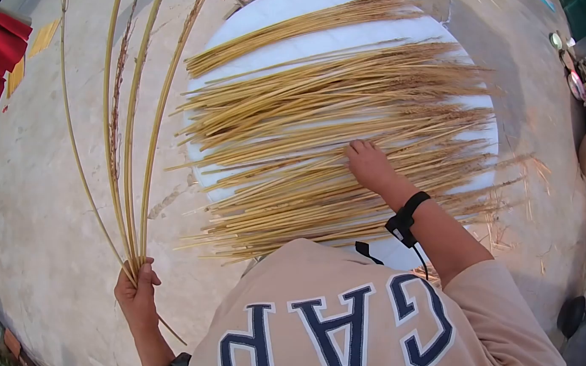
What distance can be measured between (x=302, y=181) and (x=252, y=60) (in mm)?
334

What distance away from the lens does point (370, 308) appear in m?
0.205

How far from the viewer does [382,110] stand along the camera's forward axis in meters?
0.593

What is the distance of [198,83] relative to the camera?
24.08 inches

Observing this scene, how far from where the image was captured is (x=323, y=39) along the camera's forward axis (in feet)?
2.048

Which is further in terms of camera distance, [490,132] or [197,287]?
[197,287]

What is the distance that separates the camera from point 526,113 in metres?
1.439

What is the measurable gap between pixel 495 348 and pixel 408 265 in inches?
17.32

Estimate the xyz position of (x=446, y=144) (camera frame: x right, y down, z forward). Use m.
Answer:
(0.397, -0.104, 0.588)

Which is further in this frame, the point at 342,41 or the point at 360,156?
the point at 342,41

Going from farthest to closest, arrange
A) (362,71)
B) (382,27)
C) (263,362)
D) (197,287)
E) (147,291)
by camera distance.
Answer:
(197,287) > (382,27) > (362,71) > (147,291) > (263,362)

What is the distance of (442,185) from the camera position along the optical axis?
58.2 cm

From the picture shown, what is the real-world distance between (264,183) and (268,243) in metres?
0.134

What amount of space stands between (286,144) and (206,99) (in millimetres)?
223

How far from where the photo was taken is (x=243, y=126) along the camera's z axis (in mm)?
579

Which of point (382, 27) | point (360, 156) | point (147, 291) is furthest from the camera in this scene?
point (382, 27)

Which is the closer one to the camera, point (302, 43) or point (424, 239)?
point (424, 239)

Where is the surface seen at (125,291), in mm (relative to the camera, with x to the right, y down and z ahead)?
(-232, 144, 280)

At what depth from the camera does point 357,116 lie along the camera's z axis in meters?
0.595

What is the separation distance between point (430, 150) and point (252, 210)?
0.457 m

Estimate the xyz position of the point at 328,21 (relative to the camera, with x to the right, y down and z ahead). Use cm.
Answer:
(9.4, -45.5, 62.6)

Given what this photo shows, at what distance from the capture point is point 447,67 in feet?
1.956

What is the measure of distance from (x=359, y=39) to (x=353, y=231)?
1.688ft
